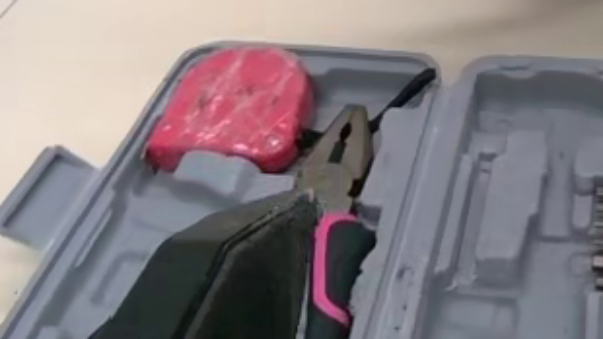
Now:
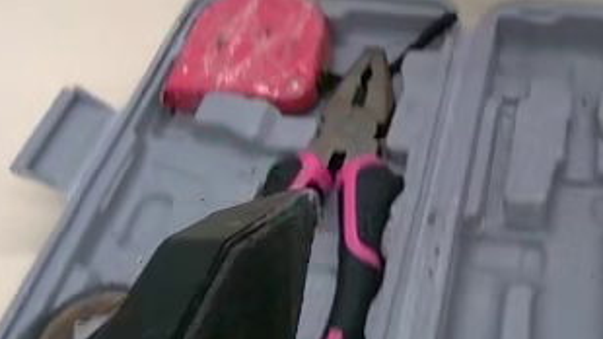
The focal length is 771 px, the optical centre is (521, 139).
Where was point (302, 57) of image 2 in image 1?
[282, 114]
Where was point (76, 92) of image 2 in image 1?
[58, 152]
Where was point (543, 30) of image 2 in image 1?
[522, 85]
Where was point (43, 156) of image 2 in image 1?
[20, 214]
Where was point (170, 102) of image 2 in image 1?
[151, 159]
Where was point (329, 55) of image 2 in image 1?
[311, 113]
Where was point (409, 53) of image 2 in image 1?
[388, 110]
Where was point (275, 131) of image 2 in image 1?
[252, 188]
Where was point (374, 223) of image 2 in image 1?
[344, 279]
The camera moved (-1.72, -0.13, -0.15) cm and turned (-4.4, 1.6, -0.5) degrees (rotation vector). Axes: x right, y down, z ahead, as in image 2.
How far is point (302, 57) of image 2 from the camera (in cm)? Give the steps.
Match in image 1: (282, 114)
Lens distortion: small
Without the rotation = (282, 114) rotated by (4.4, -1.6, 0.5) degrees = (257, 52)
Shift in x = 257 − 302 = -45 px
Pixels from centre = 257 − 521 = -264 px
Depth = (focal length × move right − pixels from centre × move ahead) ÷ shift = (771 × (-1.72) − (-264) × (-0.15)) ÷ (-45) = (-1326.12 − 39.6) ÷ (-45) = -1365.72 ÷ (-45) = 30.3 cm
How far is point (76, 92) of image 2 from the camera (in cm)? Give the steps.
Match in image 1: (58, 152)
Lens distortion: too large to triangulate
Estimated depth ≈ 27.3 cm
